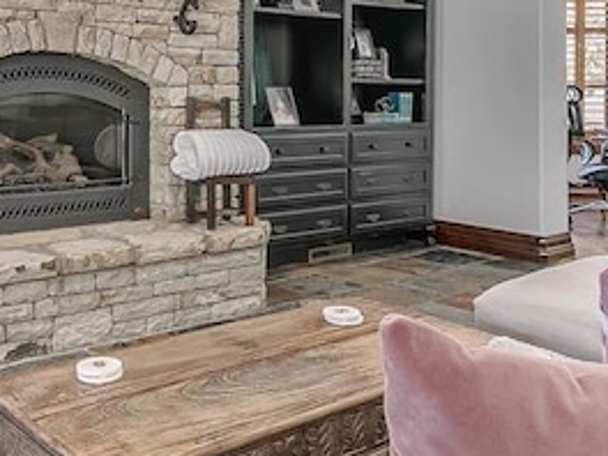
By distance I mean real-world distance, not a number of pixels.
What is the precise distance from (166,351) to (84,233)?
1.74 meters

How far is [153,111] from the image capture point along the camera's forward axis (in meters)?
3.92

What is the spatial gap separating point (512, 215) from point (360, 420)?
3728 mm

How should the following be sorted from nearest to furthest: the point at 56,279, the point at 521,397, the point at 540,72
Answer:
the point at 521,397
the point at 56,279
the point at 540,72

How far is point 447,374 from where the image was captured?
820mm

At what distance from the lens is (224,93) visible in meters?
4.14

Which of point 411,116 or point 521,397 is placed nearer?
point 521,397

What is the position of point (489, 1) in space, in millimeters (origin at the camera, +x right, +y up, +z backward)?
(1235, 1527, -5258)

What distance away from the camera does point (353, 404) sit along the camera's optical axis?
1.81m

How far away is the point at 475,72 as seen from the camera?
17.8 ft

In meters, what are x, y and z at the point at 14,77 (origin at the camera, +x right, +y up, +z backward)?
(-1.31, 0.68, -3.42)

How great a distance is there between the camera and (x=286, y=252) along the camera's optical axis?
16.4 ft

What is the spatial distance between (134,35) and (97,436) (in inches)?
102

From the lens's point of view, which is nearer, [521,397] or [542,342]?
[521,397]

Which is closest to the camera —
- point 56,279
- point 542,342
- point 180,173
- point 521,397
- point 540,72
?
point 521,397

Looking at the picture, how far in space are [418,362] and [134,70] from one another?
322cm

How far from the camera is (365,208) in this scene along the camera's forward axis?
17.4ft

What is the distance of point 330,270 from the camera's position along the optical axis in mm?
4904

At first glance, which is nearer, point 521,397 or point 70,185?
point 521,397

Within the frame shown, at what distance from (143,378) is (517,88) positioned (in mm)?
3964

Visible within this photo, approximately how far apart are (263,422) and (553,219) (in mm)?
4015

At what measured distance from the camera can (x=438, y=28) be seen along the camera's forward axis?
559cm

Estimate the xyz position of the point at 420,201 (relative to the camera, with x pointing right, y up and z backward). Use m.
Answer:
(0.80, 0.21, -5.69)
